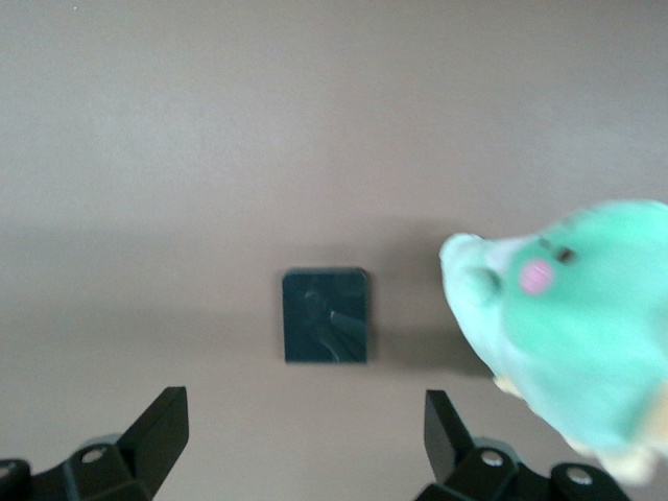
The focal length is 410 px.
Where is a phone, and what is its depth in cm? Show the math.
Location: (325, 314)
Endpoints: (326, 268), (326, 362)
Size in pixels = 362 - 268 = 94 px
Real size ≈ 8.4 cm
Depth = focal length · real size / size in pixels = 410 · 8.4 / 94 = 36.6 cm
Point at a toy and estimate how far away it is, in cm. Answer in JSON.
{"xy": [579, 325], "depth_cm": 17.9}
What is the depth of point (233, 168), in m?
0.34
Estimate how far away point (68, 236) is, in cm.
36.0
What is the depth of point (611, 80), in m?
0.32
